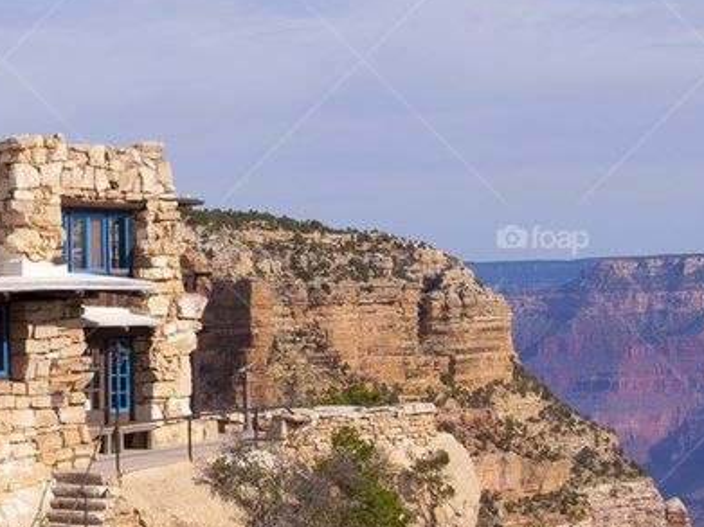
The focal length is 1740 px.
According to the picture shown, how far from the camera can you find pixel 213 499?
76.9 feet

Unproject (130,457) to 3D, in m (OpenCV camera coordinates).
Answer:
(-3.21, 2.84, 25.17)

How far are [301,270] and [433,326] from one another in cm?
603

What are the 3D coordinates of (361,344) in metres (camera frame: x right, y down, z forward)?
(0.32, 3.07, 66.28)

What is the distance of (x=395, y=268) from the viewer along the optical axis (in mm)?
72009

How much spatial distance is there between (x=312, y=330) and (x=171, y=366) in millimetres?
35305

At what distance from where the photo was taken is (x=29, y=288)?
22.2m

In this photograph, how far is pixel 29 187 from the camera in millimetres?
25395

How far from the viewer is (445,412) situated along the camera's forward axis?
65.8 metres

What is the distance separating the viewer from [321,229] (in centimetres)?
7726

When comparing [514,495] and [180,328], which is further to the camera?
[514,495]

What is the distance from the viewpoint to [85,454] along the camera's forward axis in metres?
23.4

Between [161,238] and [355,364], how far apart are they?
36661 mm

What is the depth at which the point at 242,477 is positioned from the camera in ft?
77.7

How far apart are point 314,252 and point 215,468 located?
46.4m

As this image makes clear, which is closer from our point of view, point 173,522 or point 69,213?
point 173,522

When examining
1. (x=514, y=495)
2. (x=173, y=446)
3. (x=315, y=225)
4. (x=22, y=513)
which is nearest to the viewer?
(x=22, y=513)

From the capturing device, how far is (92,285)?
23.2 m

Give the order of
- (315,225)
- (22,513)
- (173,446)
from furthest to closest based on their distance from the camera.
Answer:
1. (315,225)
2. (173,446)
3. (22,513)

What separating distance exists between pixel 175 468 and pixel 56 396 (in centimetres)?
199

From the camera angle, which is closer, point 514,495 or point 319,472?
point 319,472

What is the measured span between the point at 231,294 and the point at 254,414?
34.1 metres

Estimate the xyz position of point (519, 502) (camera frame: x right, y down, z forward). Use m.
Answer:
(5.70, 8.23, 60.80)
